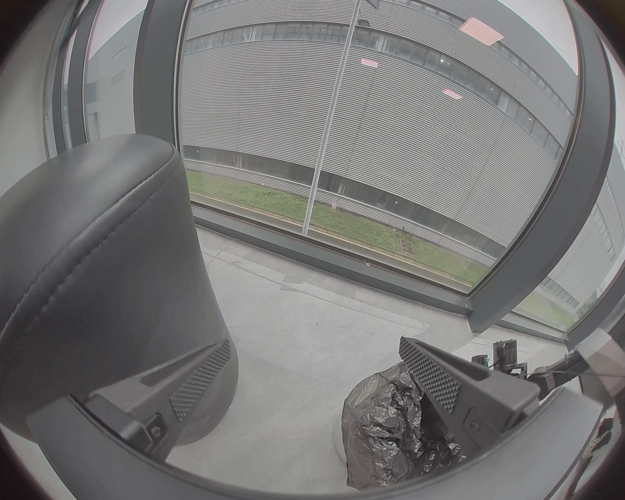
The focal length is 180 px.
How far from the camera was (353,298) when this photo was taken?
0.594 metres

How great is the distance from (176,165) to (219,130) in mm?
596

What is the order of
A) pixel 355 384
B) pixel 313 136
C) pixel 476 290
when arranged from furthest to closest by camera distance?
pixel 476 290 → pixel 313 136 → pixel 355 384

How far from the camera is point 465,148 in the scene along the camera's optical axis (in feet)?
1.195

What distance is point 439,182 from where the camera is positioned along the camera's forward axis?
1.460 ft

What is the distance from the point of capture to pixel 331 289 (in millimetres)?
606

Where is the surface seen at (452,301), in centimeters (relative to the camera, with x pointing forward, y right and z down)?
(60.2, 56.8, 20.9)

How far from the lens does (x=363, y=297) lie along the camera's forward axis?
0.605 meters

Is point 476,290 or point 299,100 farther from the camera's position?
point 476,290

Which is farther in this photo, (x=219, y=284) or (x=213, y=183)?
(x=213, y=183)

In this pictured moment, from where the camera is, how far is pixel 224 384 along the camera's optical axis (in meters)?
0.217

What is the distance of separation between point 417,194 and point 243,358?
25.90 inches

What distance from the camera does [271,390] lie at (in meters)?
0.340

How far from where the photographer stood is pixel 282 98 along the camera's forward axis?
42.4cm

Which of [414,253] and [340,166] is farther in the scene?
[414,253]

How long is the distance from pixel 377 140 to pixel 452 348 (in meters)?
0.729

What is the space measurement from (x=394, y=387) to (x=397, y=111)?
1.919ft

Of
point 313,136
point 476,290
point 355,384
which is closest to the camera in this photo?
point 355,384

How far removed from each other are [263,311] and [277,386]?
208 mm

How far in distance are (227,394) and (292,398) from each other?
0.545ft

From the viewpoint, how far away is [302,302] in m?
0.544

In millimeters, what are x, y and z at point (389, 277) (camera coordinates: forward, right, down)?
(639, 286, 104)

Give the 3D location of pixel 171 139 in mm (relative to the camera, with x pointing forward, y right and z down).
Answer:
(547, -573, -454)
